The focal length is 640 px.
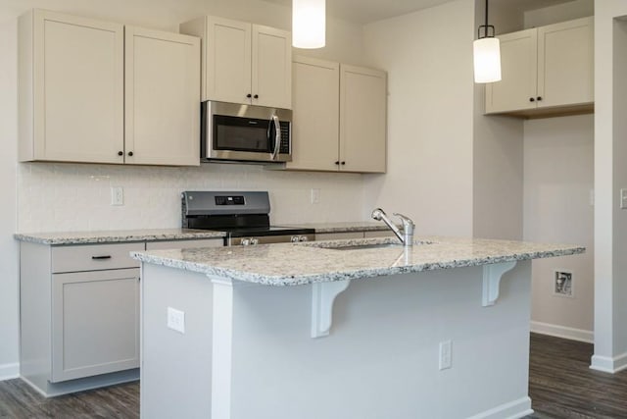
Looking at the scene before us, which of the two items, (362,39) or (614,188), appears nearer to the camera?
(614,188)

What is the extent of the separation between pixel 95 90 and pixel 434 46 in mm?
2635

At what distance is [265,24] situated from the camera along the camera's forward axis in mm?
4938

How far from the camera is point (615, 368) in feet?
13.2

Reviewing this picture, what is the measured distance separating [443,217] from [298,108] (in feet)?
4.63

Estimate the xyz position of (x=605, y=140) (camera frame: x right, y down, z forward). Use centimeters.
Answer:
(185, -43, 403)

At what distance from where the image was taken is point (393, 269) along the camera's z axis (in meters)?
2.09

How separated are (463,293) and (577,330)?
246 cm

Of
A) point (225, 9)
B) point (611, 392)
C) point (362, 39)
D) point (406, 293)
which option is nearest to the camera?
point (406, 293)

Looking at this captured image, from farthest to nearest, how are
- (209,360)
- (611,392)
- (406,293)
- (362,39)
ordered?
(362,39) > (611,392) > (406,293) > (209,360)

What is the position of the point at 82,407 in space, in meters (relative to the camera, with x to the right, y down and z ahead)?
(-1.20, 1.03, 3.32)

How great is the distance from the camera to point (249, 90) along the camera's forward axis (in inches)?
174

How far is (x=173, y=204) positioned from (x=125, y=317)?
1.03 m

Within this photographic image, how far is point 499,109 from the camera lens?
4766 mm

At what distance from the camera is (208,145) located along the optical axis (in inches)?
166

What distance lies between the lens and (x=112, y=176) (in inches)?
164

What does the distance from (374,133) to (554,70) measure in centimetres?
151

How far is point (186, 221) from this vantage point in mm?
4422

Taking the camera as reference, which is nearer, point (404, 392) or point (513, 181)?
point (404, 392)

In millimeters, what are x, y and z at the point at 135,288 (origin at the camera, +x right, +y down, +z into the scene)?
(-1031, 454, 3689)

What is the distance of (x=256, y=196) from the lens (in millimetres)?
4820

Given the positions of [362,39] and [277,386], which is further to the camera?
[362,39]

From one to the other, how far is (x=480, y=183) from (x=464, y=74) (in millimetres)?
839
